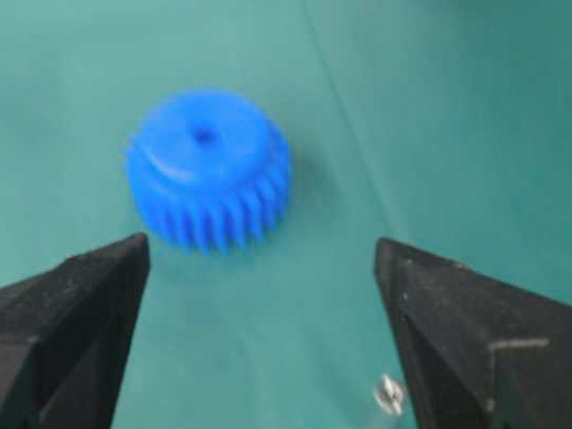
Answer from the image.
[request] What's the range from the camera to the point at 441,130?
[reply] It's 38.7 cm away.
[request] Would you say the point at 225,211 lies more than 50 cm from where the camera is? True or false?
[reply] false
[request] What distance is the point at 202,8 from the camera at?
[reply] It's roughly 45.8 cm from the lens.
